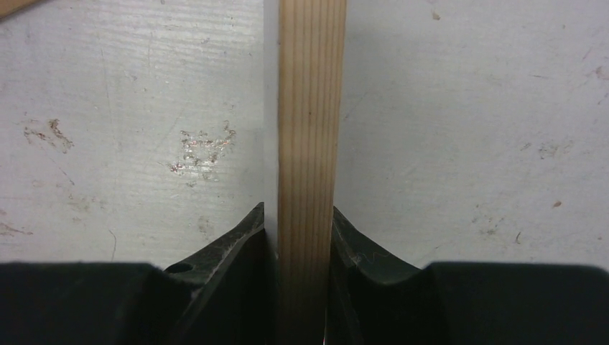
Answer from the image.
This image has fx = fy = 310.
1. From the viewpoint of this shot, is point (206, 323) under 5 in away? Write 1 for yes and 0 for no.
1
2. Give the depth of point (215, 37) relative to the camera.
approximately 137 mm
